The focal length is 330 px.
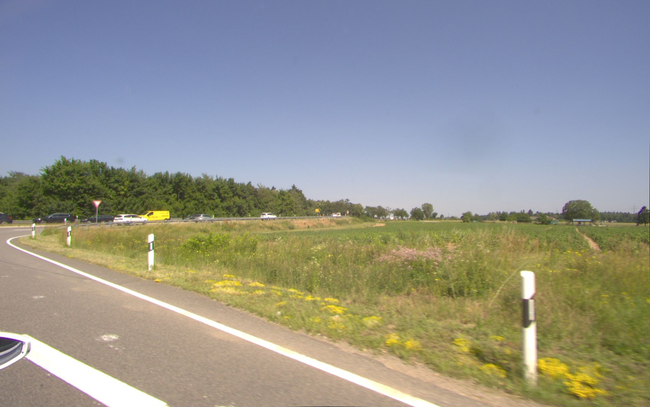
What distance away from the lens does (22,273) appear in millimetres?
8182

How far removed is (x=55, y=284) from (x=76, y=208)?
188 ft

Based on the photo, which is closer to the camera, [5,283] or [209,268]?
[5,283]

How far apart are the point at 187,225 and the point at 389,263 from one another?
46.3 meters

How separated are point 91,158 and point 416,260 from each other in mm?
67428

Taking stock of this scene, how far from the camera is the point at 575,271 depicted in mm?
6608

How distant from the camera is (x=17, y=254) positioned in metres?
12.2

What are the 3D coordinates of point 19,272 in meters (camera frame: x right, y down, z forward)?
(-7.70, 1.52, 8.35)

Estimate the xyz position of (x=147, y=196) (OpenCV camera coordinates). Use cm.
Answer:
(-3361, -231, 6293)

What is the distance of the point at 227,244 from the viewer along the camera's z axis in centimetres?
1478

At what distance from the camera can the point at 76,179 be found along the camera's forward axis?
5453 cm

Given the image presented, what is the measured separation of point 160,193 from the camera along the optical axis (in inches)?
2647

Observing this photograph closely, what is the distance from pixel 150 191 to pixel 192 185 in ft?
35.9

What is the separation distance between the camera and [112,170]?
198 feet

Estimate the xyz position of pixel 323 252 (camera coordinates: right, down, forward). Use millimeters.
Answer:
(-57, 1328, 10737)

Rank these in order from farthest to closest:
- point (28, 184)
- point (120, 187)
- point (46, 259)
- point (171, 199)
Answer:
1. point (171, 199)
2. point (120, 187)
3. point (28, 184)
4. point (46, 259)

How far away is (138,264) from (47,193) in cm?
6079

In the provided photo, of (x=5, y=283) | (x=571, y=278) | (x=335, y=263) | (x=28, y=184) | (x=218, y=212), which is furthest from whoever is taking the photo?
(x=218, y=212)

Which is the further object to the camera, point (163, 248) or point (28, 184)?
point (28, 184)

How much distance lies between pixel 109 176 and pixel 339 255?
64369 millimetres

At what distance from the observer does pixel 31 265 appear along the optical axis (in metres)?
9.48

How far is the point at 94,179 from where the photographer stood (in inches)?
2181

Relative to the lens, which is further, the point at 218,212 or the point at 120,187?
the point at 218,212
